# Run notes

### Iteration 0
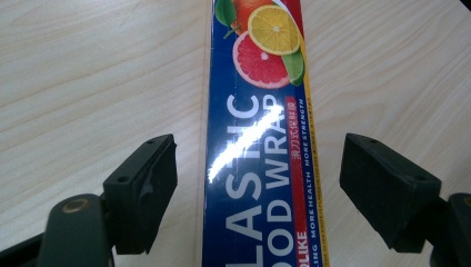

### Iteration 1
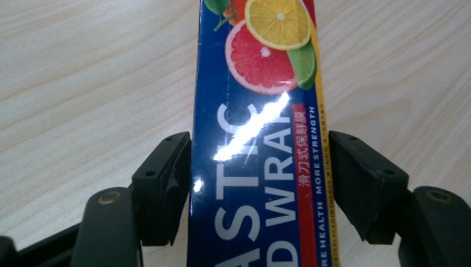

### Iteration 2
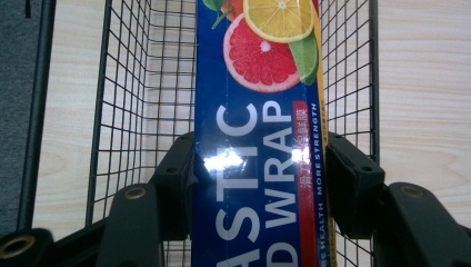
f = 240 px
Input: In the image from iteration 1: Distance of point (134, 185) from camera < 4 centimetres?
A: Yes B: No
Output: B
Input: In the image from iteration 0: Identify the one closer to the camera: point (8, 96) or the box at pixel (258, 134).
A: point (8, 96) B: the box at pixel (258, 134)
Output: B
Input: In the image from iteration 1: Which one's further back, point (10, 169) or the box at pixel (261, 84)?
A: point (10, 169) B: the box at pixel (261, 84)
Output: A
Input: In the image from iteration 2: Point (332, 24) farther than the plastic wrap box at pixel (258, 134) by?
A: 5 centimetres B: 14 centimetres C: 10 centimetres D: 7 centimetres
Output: B
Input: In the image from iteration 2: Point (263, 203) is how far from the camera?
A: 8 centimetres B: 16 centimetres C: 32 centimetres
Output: A
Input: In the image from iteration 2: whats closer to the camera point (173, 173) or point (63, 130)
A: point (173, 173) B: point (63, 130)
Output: A
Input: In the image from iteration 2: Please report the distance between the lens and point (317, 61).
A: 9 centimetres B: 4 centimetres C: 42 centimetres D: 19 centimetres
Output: A
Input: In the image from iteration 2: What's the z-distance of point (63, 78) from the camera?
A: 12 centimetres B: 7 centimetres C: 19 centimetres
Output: C
